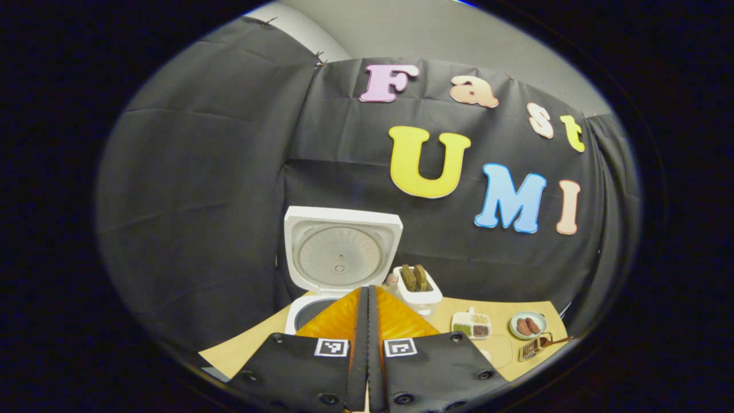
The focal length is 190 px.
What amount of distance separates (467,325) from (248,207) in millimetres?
1063

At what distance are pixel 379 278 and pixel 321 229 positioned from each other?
0.710 ft

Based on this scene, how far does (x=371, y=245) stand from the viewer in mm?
412

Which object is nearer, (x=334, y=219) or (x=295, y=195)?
(x=334, y=219)

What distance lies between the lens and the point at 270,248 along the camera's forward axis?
0.867 m

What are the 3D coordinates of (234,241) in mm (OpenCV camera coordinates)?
(-599, 158, 655)

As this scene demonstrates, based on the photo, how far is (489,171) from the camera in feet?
2.198

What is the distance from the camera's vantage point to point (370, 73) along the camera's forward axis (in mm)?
786

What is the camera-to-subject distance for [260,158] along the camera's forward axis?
2.429ft

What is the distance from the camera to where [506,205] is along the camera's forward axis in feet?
2.172

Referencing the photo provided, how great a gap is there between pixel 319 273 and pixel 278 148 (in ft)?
2.503

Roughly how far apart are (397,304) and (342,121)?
3.116 ft

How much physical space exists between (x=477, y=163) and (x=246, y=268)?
47.94 inches

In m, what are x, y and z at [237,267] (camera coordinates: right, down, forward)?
(-0.613, 0.300, 0.665)

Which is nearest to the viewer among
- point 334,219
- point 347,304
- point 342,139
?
point 347,304

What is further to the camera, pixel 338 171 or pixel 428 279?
pixel 338 171

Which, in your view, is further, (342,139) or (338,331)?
(342,139)

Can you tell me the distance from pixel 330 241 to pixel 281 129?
2.633 ft

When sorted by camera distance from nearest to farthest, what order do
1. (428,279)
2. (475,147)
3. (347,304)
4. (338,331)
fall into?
(338,331)
(347,304)
(428,279)
(475,147)

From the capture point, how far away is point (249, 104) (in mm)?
574

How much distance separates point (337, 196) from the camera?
856 mm

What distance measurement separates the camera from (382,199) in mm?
811

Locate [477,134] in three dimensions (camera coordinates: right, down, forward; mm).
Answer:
(505, -397, 662)
